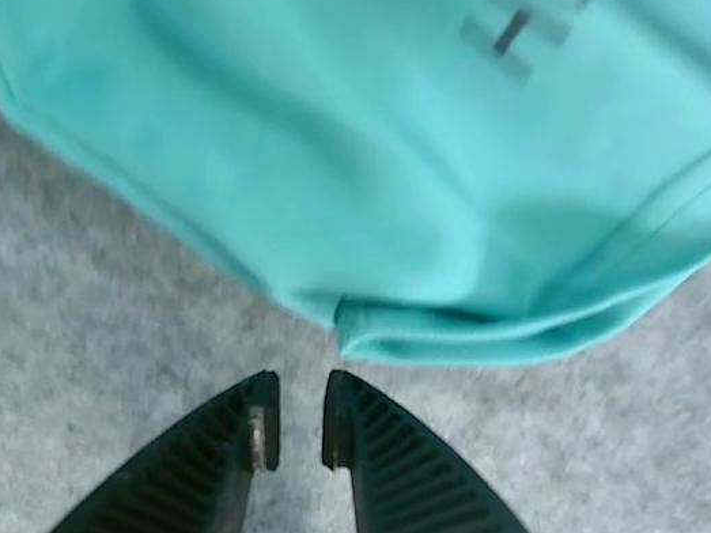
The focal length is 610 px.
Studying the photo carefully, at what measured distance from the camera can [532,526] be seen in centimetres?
18.3

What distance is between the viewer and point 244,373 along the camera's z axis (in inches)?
6.52

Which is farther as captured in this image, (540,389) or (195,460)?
(540,389)

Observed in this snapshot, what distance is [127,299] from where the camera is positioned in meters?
0.158

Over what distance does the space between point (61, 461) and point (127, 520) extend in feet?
0.340

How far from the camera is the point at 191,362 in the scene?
0.540ft

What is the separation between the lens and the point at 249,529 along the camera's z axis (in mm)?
181

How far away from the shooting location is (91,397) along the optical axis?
0.548 feet

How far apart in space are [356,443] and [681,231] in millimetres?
91

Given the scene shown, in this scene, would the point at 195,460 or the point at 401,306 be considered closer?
the point at 195,460

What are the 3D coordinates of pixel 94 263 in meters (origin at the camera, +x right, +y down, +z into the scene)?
(-0.066, -0.001, 0.155)

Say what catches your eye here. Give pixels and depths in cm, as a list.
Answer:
- hem [454, 332]: 13.9 cm

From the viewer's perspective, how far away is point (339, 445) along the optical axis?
0.114 meters

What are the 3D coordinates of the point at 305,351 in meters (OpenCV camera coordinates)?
(-0.014, 0.023, 0.164)

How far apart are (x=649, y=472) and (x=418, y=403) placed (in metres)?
0.072

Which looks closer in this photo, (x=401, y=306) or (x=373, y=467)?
(x=373, y=467)

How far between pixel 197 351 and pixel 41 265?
0.044m

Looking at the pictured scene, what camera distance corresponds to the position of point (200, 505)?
9.0cm
